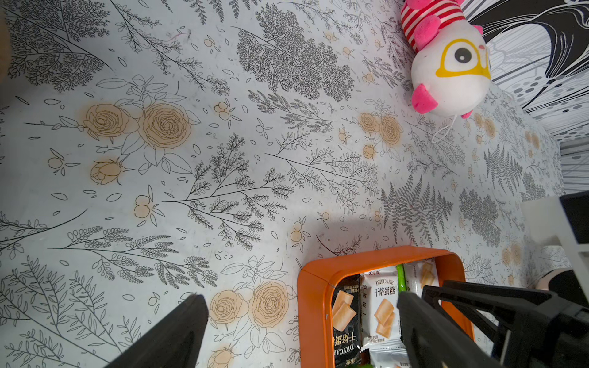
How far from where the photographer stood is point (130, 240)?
0.163 m

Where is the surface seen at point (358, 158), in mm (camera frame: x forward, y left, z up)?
(271, -78, 32)

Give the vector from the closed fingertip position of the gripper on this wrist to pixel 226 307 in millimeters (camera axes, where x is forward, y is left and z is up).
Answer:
(89, 64, -51)

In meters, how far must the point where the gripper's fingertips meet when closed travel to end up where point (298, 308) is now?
0.134

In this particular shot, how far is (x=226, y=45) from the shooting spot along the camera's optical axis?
0.217m

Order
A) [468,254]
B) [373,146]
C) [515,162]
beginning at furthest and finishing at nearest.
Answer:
[515,162] → [468,254] → [373,146]

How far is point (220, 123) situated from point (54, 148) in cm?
12.0

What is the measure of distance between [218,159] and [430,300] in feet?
0.792

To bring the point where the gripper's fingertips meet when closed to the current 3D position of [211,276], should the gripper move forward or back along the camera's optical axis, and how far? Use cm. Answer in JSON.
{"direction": "forward", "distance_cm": 8.8}

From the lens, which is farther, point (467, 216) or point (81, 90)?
point (467, 216)

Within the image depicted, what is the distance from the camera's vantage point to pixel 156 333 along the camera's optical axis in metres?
0.069

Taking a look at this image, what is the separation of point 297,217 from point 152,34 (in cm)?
21.2

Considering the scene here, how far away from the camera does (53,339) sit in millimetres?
139

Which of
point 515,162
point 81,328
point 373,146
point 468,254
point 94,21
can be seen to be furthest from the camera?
point 515,162

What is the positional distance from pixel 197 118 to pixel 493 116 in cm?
57.1

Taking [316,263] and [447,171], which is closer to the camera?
[316,263]

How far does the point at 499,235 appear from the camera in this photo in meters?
0.386

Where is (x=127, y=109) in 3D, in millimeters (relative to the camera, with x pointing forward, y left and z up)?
(174, 144, 60)

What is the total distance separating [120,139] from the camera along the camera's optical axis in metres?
0.169

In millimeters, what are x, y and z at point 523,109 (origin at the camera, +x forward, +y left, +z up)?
(519, -564, 178)

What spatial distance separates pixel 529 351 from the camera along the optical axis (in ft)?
0.431

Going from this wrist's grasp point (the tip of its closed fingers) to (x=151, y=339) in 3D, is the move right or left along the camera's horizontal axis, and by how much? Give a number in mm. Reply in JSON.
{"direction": "left", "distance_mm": 48}

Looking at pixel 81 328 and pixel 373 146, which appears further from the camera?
pixel 373 146

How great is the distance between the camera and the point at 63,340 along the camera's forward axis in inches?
5.56

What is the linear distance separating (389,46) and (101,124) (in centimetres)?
37.8

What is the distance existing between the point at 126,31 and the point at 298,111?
0.170m

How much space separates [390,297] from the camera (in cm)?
21.9
